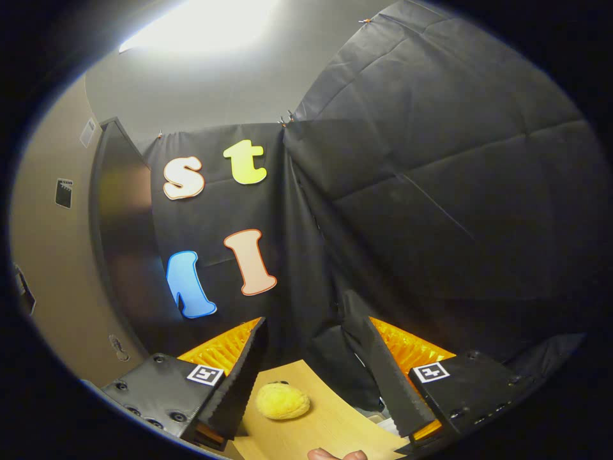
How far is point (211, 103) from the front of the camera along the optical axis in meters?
0.800

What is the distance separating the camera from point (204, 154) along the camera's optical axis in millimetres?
763

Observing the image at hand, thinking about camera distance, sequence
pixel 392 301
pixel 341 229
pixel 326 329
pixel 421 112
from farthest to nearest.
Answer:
pixel 326 329 > pixel 341 229 > pixel 392 301 > pixel 421 112

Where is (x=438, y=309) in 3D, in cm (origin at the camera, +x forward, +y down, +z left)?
(40.1, 22.7, -33.3)

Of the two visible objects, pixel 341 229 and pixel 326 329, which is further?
pixel 326 329

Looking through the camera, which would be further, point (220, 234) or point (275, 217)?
point (275, 217)

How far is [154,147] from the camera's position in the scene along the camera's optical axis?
0.620 m

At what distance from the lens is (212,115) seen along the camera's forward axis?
80.4 cm

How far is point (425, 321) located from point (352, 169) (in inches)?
21.34

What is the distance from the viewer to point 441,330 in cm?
39.3

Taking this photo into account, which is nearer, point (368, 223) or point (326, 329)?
point (368, 223)

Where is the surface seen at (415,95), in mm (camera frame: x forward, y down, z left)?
(303, -336, -233)

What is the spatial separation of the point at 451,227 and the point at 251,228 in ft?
2.357

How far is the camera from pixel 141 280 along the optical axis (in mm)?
299

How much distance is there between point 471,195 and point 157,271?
2.347ft

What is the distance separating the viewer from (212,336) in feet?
2.092

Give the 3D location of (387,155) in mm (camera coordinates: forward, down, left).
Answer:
(437, -205, -195)

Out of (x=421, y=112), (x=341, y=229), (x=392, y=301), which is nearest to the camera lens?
(x=421, y=112)

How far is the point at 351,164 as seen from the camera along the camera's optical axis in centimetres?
56.2

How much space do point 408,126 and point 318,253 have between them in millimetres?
641

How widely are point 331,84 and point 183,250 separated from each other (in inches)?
33.65

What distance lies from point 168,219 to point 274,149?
0.631 m

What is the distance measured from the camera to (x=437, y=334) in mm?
405
